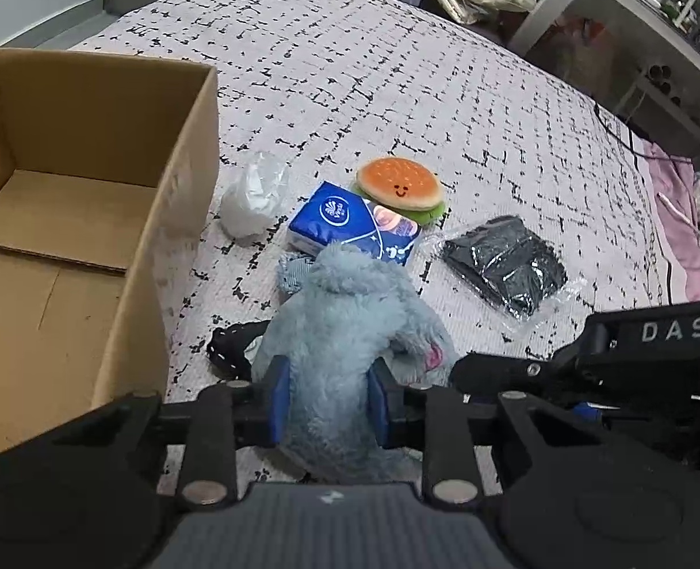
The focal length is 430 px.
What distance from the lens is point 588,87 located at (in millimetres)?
860

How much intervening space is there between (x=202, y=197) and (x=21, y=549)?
0.632 ft

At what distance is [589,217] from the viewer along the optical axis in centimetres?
35.8

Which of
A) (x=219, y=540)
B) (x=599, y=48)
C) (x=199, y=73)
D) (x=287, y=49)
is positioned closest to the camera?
(x=219, y=540)

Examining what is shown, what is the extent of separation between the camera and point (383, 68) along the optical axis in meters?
0.43

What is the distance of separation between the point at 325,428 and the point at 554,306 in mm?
214

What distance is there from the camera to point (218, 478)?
0.06 meters

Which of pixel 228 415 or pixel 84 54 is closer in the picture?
pixel 228 415

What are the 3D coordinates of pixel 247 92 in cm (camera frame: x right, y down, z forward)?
(-8.8, -16.5, 33.8)

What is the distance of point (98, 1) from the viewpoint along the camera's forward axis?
44.91 inches

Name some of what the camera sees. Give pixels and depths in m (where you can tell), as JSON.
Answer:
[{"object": "patterned bedspread", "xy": [392, 71], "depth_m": 0.427}, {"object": "cluttered desk", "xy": [680, 14]}, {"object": "burger plush", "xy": [401, 183], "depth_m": 0.275}, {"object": "blue tissue pack", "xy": [351, 222], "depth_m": 0.254}, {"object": "open cardboard box", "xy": [46, 225], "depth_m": 0.209}, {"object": "fluffy blue-grey plush toy", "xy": [340, 335], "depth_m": 0.148}]

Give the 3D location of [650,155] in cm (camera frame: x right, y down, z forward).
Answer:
(51.3, -21.1, 57.3)

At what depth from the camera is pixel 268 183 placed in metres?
0.24

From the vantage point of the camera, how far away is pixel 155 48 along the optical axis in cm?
34.1

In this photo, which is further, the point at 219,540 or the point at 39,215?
the point at 39,215

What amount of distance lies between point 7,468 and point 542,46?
3.451ft

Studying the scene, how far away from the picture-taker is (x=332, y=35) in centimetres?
44.7

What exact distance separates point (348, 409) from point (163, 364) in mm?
81
